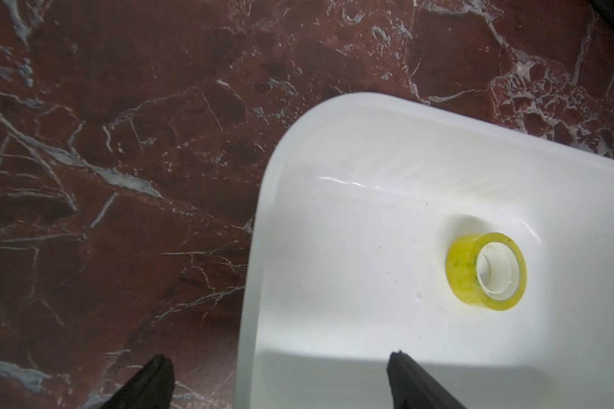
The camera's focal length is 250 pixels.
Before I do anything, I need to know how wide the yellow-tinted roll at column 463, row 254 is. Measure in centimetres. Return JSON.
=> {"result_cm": 5.5}
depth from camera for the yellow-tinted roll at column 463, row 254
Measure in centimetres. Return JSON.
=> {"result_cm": 17.0}
